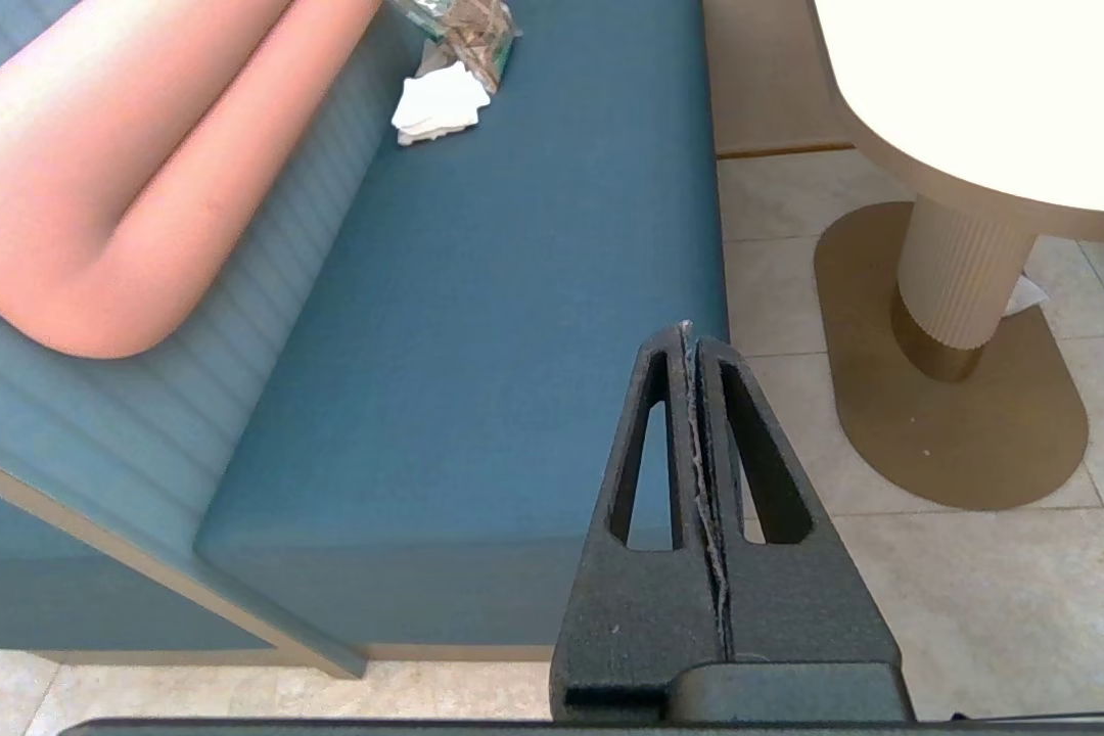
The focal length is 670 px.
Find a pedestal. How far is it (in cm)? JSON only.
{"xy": [961, 410], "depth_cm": 117.5}
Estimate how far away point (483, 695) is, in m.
0.96
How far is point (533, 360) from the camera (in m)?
0.72
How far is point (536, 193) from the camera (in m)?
0.90
